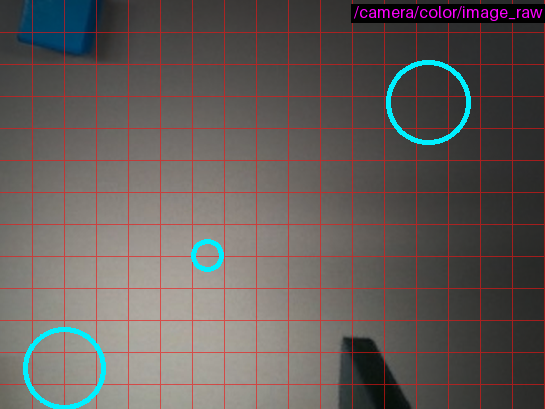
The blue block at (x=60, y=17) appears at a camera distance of 18.7 in.
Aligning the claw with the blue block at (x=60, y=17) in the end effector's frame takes 3.6 in left and 3.9 in up.
